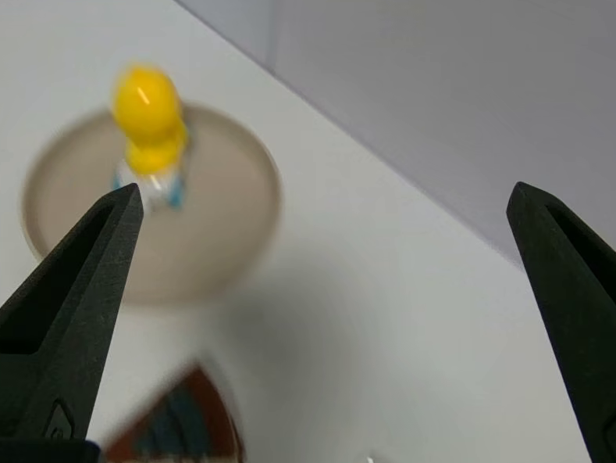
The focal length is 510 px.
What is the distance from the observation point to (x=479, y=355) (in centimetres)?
42.7

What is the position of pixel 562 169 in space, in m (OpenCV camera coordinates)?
(0.203, -0.050, 0.417)

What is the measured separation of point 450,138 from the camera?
0.475 m

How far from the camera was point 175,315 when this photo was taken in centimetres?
39.1

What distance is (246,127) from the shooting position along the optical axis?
19.91 inches

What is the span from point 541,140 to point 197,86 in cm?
35.5

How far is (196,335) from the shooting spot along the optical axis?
15.19 inches

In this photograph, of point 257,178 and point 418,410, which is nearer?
point 418,410

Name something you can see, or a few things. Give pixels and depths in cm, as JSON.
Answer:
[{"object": "plate", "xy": [220, 249], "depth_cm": 43.6}, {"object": "duck", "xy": [149, 127], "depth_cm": 40.4}]

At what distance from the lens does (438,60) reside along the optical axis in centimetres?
44.2

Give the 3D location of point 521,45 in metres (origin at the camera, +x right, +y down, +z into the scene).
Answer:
(0.159, -0.139, 0.387)

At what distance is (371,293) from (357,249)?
4.6 cm

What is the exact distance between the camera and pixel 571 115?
15.34 inches

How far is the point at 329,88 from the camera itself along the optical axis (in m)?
0.546

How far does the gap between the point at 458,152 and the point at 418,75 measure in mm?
79

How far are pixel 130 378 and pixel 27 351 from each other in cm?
29.5

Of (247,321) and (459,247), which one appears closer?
(247,321)
